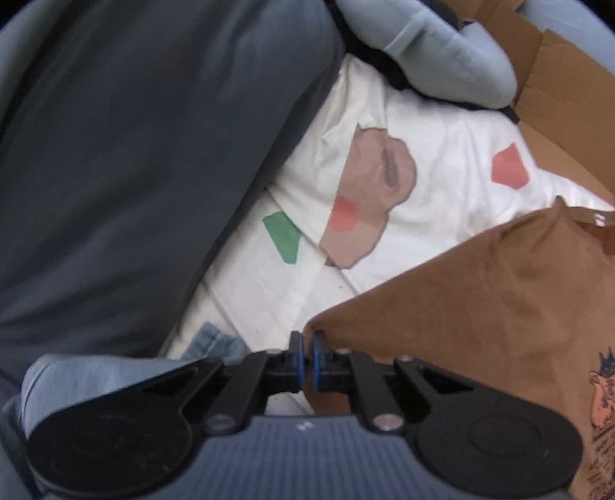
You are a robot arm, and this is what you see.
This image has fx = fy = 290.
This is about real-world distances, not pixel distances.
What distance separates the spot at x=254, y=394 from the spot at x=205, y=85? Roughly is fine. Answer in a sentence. The distance is about 19 cm.
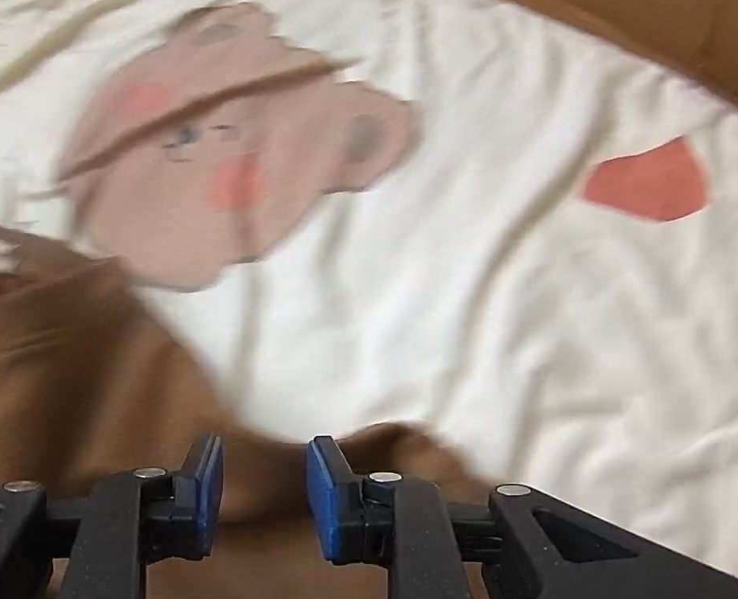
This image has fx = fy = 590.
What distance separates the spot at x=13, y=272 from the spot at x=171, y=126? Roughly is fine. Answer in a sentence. The distance is about 13 cm.
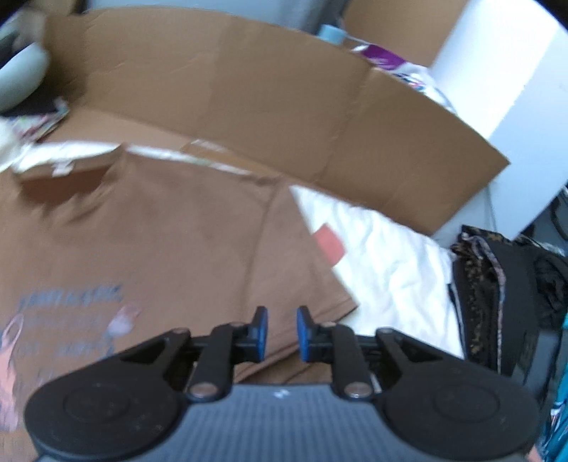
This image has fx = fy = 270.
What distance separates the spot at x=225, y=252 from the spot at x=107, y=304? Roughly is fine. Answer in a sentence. The distance is about 13 cm.
